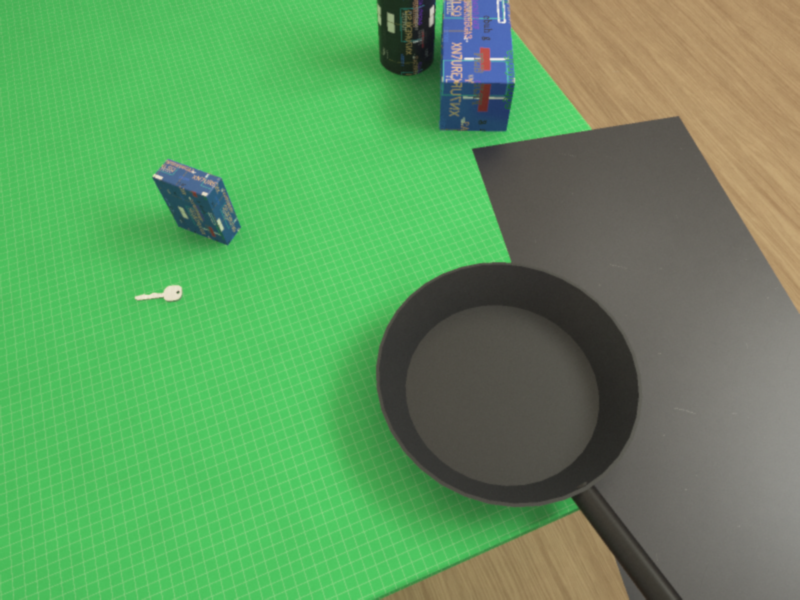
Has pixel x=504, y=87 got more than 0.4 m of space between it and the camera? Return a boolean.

true

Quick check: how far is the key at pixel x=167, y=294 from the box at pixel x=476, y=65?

0.440 m

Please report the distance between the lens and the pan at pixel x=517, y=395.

0.587 m

